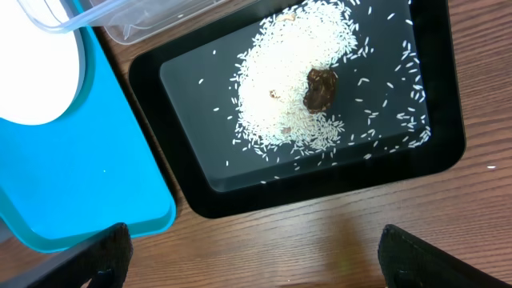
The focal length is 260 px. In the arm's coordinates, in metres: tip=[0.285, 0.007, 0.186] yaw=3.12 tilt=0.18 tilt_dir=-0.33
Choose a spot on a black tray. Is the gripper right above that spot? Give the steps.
Black tray: pixel (237, 197)
Where the gripper would land: (285, 110)
Error right in the picture ≈ -0.053 m
Error up in the picture ≈ -0.110 m
Picture right, in the arm's axes = (cos(yaw), sin(yaw)) = (cos(3.12), sin(3.12)) = (-1.000, 0.022)
Picture up, in the arm's axes = (-sin(yaw), cos(yaw)) = (-0.022, -1.000)
Move = error right × picture right + error up × picture up = -0.053 × (-1.000, 0.022) + (-0.110) × (-0.022, -1.000) = (0.055, 0.109) m
Target = tip + move = (0.285, 0.007) + (0.055, 0.109) = (0.340, 0.116) m
Distance to move = √(0.055² + 0.109²) = 0.122 m
Lined up (within 0.02 m)? 0.122 ≥ 0.02, so no
